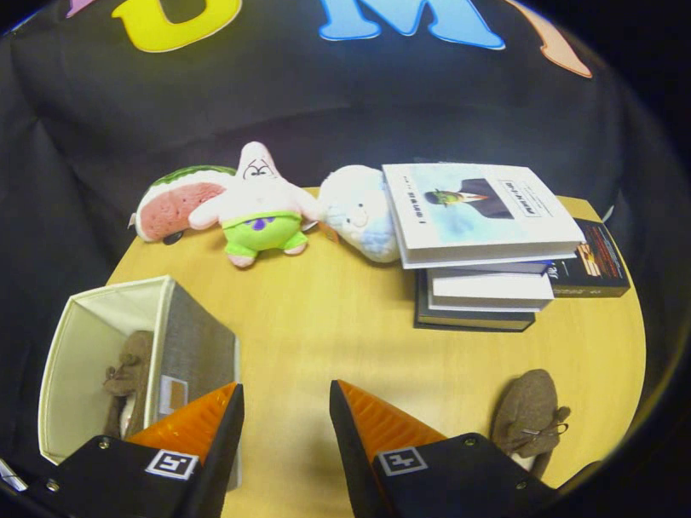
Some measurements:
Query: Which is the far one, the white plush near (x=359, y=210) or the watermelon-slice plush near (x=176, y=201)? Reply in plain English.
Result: Ranking the white plush near (x=359, y=210) and the watermelon-slice plush near (x=176, y=201) by depth, the farther comes out as the watermelon-slice plush.
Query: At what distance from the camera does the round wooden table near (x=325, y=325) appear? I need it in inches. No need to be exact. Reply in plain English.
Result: Measured from the camera, the round wooden table near (x=325, y=325) is 15 inches away.
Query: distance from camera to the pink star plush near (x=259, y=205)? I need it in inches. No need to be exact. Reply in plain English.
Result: From the viewpoint of this photo, the pink star plush near (x=259, y=205) is 16 inches away.
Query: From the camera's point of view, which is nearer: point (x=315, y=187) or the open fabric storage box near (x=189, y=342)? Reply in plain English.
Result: Of point (x=315, y=187) and the open fabric storage box near (x=189, y=342), the one in front from the camera's view is the open fabric storage box near (x=189, y=342).
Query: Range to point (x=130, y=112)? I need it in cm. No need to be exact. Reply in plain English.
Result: From the viewpoint of this photo, point (x=130, y=112) is 43 centimetres away.
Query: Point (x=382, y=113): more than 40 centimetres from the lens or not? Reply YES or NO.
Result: YES
